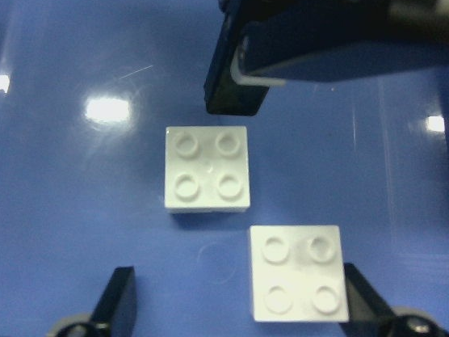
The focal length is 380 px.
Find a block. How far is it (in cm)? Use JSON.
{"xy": [206, 157], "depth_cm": 14.4}
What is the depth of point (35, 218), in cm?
15.8
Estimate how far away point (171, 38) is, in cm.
18.1
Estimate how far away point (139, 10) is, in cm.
18.5
